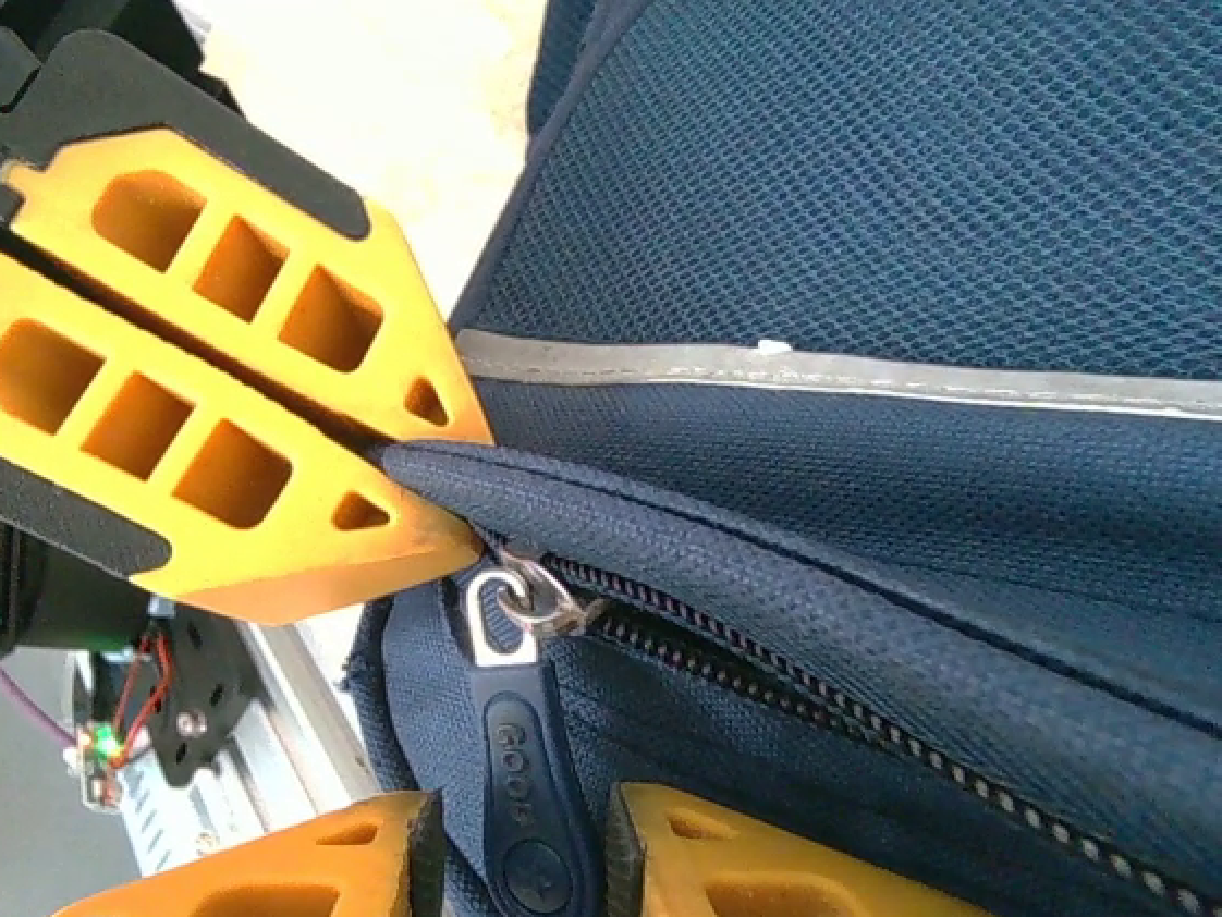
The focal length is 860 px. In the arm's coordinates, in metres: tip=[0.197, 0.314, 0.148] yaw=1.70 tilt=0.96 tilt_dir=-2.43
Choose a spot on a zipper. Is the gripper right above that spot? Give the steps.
Zipper: at (560, 597)
Going straight down, the gripper lands at: (540, 825)
Error right in the picture ≈ 0.008 m
Error up in the picture ≈ 0.024 m
Picture right, in the arm's axes = (cos(yaw), sin(yaw)) = (cos(1.70), sin(1.70)) = (-0.129, 0.992)
Picture up, in the arm's axes = (-sin(yaw), cos(yaw)) = (-0.992, -0.129)
Move = error right * picture right + error up * picture up = 0.008 * (-0.129, 0.992) + 0.024 * (-0.992, -0.129) = (-0.025, 0.005) m
Target = tip + move = (0.197, 0.314) + (-0.025, 0.005) = (0.172, 0.319) m
Distance to move = sqrt((-0.025)^2 + 0.005^2) = 0.025 m
Lined up (within 0.02 m)? 0.025 >= 0.02, so no
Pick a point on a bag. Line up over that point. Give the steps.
Bag: at (837, 325)
Going straight down, the gripper lands at: (540, 825)
Error right in the picture ≈ 0.034 m
Error up in the picture ≈ 0.057 m
Picture right, in the arm's axes = (cos(yaw), sin(yaw)) = (cos(1.70), sin(1.70)) = (-0.129, 0.992)
Picture up, in the arm's axes = (-sin(yaw), cos(yaw)) = (-0.992, -0.129)
Move = error right * picture right + error up * picture up = 0.034 * (-0.129, 0.992) + 0.057 * (-0.992, -0.129) = (-0.061, 0.026) m
Target = tip + move = (0.197, 0.314) + (-0.061, 0.026) = (0.136, 0.340) m
Distance to move = sqrt((-0.061)^2 + 0.026^2) = 0.066 m
Already lined up (within 0.02 m)? 0.066 >= 0.02, so no
